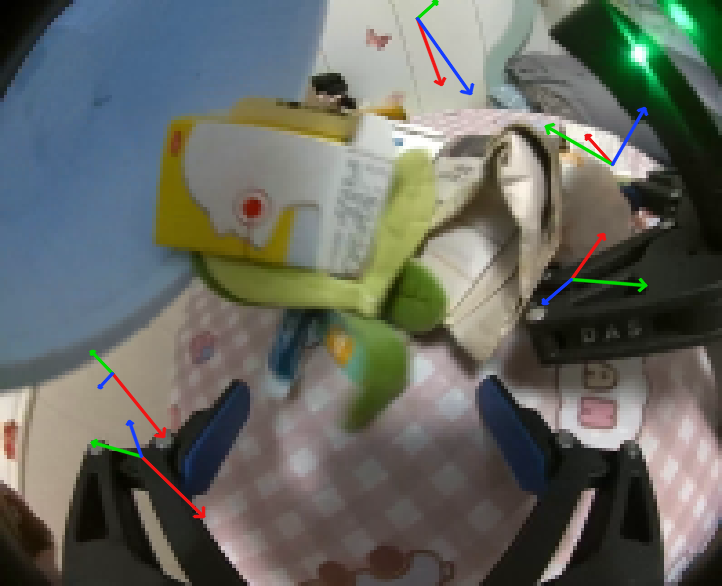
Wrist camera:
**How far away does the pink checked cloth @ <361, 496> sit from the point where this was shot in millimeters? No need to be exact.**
103 millimeters

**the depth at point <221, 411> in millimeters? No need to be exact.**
84 millimeters

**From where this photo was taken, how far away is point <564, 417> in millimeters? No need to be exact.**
96 millimeters

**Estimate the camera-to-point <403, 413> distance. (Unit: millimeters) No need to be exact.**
124 millimeters

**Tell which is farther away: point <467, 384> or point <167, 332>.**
point <167, 332>

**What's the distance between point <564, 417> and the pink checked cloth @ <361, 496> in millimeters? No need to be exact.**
101 millimeters

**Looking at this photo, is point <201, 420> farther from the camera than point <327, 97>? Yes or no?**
no

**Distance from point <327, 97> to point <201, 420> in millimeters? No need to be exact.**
1221 millimeters

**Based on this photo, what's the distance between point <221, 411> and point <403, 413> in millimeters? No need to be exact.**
82 millimeters

